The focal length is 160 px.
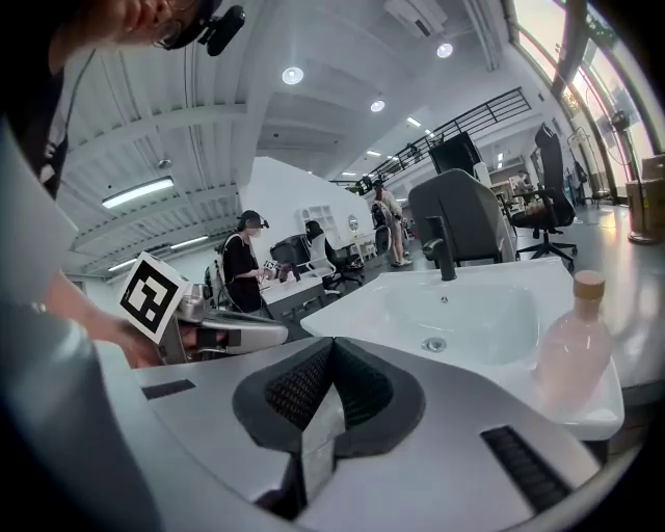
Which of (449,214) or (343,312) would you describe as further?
(449,214)

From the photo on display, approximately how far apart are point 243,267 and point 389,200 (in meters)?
2.40

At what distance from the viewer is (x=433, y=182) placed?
60.3 cm

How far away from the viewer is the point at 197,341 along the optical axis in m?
0.12

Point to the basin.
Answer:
(457, 311)

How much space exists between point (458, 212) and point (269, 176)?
13.720 feet

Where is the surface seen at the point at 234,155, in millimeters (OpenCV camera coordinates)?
(-1604, -1700, 2019)

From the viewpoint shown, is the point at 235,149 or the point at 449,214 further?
the point at 235,149

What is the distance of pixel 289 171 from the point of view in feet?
12.95

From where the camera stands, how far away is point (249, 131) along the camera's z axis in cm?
153.1

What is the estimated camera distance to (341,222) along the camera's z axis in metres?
4.63

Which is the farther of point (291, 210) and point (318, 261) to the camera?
point (291, 210)

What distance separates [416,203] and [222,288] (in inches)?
58.42

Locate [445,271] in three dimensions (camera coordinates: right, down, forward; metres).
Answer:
(0.315, 0.033, 0.387)

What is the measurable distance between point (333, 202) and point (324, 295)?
13.238 feet

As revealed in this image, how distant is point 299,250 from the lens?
258.8 centimetres

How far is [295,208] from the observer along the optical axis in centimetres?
388.2

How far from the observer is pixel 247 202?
2.92 meters
